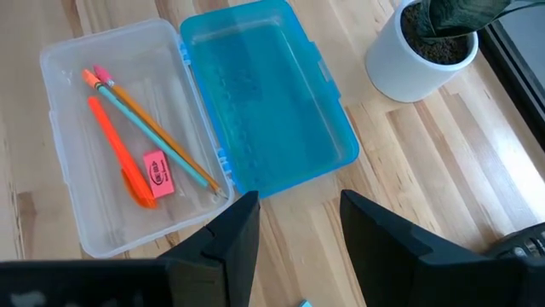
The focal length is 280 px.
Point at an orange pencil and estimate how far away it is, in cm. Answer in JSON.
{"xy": [149, 124], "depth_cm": 28.8}
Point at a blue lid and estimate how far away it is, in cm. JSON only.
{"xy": [265, 102], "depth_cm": 32.0}
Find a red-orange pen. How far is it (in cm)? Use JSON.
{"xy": [120, 153], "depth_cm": 27.6}
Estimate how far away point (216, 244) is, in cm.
6.4
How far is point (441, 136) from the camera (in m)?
0.339
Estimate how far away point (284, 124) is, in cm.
31.5
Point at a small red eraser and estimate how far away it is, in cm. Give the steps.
Position in the image: (157, 173)
Endpoints: (152, 151), (164, 195)
Size in pixels = √((164 − 152)² + (195 − 151)²) = 46 px
True size ≈ 4.8 cm
Distance from the camera = focal length × true size ÷ size in pixels = 280 × 4.8 ÷ 46 = 29.2 cm
